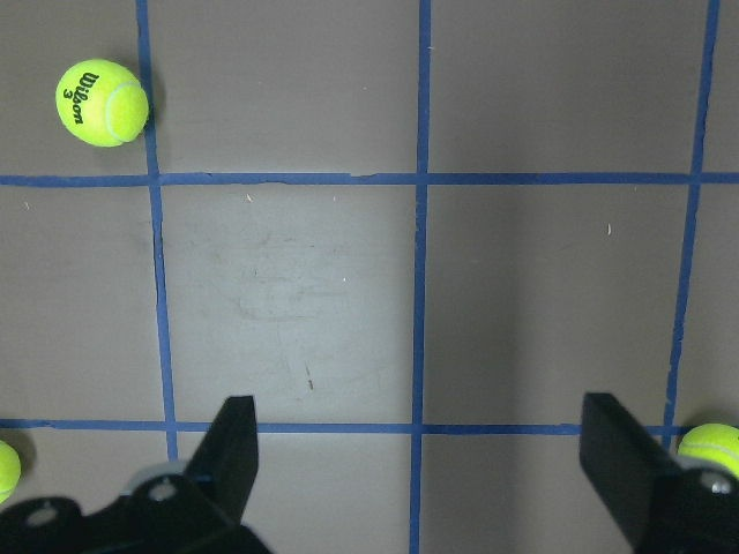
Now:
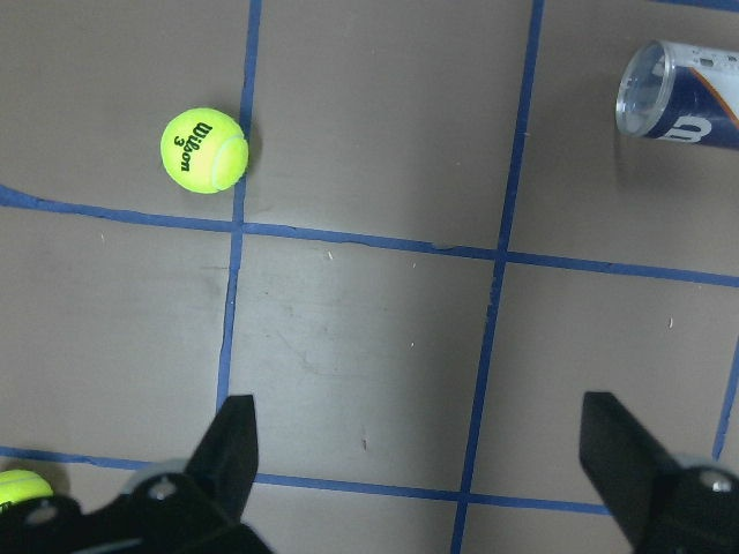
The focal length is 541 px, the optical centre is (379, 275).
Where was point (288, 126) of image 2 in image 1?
[188, 70]
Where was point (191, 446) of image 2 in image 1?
[142, 401]
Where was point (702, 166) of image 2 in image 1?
[623, 60]
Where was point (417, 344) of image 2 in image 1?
[349, 279]
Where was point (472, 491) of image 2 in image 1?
[425, 421]
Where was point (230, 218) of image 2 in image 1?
[145, 172]
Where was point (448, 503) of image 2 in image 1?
[402, 436]
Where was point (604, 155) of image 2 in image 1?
[516, 60]
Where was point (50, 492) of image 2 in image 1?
[17, 461]
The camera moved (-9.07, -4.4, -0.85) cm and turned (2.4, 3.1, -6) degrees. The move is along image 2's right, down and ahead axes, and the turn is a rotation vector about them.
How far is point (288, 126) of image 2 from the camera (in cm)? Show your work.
Match in image 1: (188, 70)
Lens distortion: small
With the camera's turn undone = (188, 70) rotated by (-2.4, -3.1, 6) degrees = (179, 71)
Parallax in x = 179 - 288 = -109 px
Pixels from centre = 179 - 379 = -200 px
Depth = (focal length · move right - pixels from centre · move ahead) / parallax = (541 · (-9.07) - (-200) · (-0.85)) / (-109) = (-4906.87 - 170) / (-109) = -5076.87 / (-109) = 46.6 cm
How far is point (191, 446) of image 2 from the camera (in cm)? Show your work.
Match in image 1: (142, 401)
Lens distortion: small
With the camera's turn undone = (142, 401) rotated by (-2.4, -3.1, 6) degrees = (90, 401)
Parallax in x = 90 - 191 = -101 px
Pixels from centre = 90 - 379 = -289 px
Depth = (focal length · move right - pixels from centre · move ahead) / parallax = (541 · (-9.07) - (-289) · (-0.85)) / (-101) = (-4906.87 - 245.65) / (-101) = -5152.52 / (-101) = 51.0 cm
